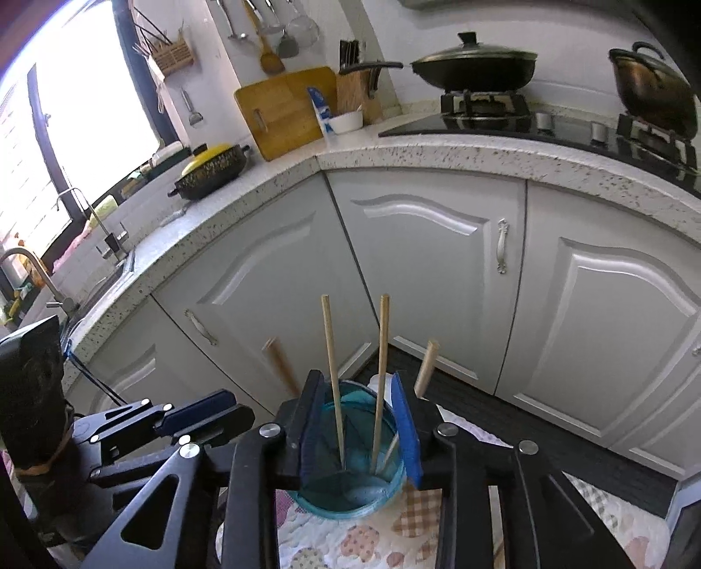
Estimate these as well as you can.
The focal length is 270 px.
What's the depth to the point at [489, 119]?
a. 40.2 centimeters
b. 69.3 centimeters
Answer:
a.
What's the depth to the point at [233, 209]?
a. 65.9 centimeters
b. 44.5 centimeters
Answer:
b.
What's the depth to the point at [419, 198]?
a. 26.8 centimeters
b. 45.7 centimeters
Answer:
b.
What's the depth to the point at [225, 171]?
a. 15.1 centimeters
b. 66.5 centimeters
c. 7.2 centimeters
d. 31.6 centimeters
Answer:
b.
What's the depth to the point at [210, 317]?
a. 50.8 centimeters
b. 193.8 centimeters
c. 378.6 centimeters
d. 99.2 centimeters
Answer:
a.
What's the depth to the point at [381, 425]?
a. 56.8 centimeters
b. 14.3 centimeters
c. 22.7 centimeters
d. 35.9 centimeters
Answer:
c.
